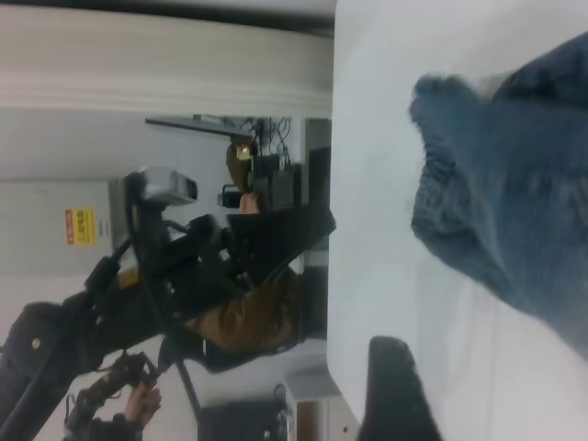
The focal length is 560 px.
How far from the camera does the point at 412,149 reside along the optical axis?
0.57 m

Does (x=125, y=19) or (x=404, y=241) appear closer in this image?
(x=404, y=241)

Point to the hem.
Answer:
[486,193]

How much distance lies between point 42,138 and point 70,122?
158mm

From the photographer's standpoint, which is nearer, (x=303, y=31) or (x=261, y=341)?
(x=303, y=31)

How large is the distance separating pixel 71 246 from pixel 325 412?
159.4 cm

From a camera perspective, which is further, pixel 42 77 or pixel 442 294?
pixel 42 77

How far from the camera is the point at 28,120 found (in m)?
2.77

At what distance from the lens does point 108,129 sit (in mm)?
2829

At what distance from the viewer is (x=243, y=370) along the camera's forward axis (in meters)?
3.14

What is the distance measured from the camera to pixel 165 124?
2125 millimetres

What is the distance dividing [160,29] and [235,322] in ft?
4.46

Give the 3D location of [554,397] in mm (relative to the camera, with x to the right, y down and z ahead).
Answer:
(175, 113, 372)

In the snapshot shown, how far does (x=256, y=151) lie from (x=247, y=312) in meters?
0.73

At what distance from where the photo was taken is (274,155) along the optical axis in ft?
6.67

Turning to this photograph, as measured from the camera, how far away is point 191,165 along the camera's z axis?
2.97m

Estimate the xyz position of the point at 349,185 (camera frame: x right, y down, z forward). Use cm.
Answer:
(8.5, -5.8, 79.0)

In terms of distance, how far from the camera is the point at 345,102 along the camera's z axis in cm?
79.1
